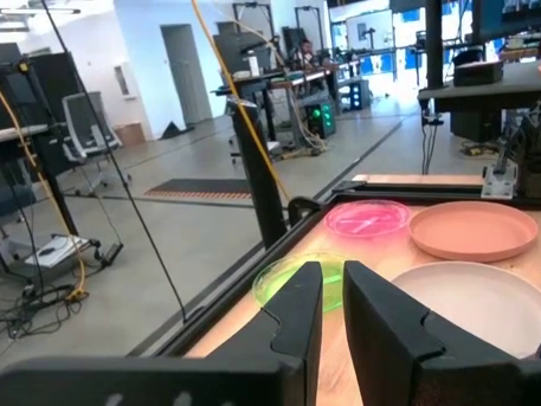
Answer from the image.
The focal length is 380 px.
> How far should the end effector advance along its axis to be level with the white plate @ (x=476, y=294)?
approx. 317 mm
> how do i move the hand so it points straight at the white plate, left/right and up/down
right 212 mm; down 196 mm
